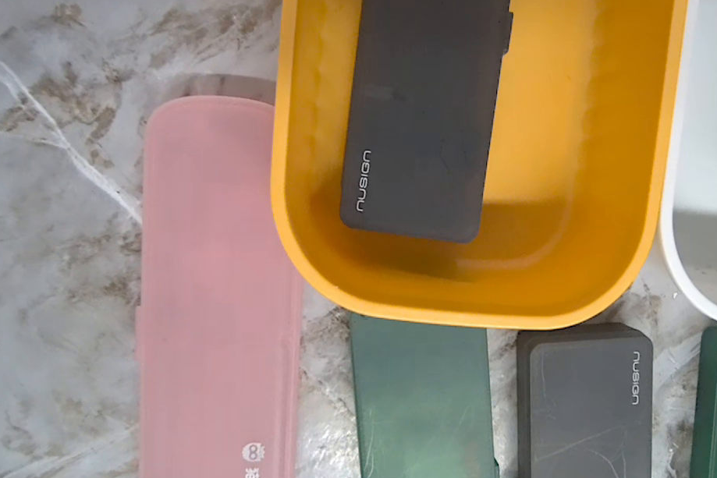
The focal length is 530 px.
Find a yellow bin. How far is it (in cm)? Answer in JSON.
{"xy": [557, 254], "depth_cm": 27.4}
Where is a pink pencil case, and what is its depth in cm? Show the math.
Pixel: (224, 287)
Edges: (137, 324), (299, 331)
Span in pixels = √((299 - 137)² + (331 - 324)²) = 162 px
Actual span ≈ 7.6 cm
Depth = focal length · actual span / span in pixels = 530 · 7.6 / 162 = 24.9 cm
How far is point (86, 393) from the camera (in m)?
0.267
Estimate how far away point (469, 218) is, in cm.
25.1
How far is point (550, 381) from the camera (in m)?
0.269
